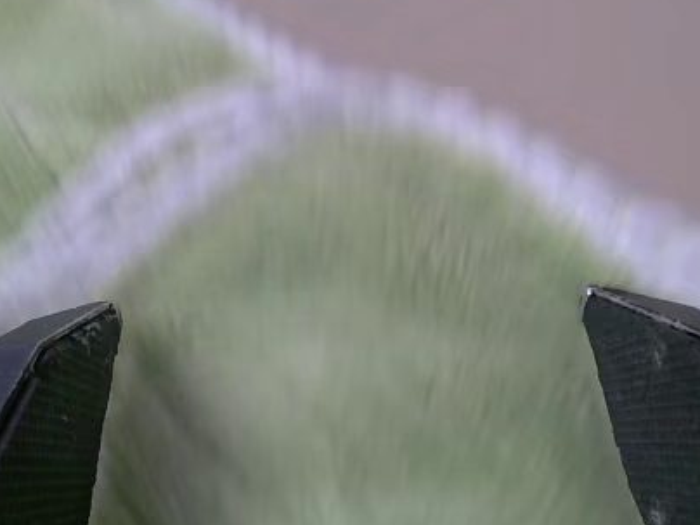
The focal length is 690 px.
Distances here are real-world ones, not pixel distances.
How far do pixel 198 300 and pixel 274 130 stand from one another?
0.036m

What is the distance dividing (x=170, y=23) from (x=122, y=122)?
0.099ft

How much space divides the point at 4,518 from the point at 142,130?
3.24 inches

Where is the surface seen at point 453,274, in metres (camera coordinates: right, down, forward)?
(0.015, 0.002, 0.106)

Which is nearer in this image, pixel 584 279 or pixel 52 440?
pixel 52 440

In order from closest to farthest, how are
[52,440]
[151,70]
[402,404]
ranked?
[52,440] → [402,404] → [151,70]

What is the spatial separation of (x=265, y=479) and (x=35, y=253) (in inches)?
2.01

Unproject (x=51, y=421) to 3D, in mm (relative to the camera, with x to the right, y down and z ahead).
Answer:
(-32, 17, 71)

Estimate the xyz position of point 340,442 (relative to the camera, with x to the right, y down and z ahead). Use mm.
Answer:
(-1, 26, 97)

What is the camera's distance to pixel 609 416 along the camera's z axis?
0.301ft

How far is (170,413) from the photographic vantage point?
0.330 ft

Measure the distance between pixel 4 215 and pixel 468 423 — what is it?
81mm

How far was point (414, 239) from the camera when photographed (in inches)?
4.30

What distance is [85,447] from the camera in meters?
0.081

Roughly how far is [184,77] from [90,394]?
0.077 metres

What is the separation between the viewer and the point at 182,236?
0.110 metres

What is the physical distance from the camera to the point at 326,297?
105mm

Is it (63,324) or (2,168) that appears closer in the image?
(63,324)

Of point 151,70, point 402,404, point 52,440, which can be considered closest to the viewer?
point 52,440

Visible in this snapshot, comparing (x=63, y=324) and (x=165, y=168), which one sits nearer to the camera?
(x=63, y=324)

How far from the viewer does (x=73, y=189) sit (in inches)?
4.43

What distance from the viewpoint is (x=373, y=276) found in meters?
0.106

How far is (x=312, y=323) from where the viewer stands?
10.5 cm
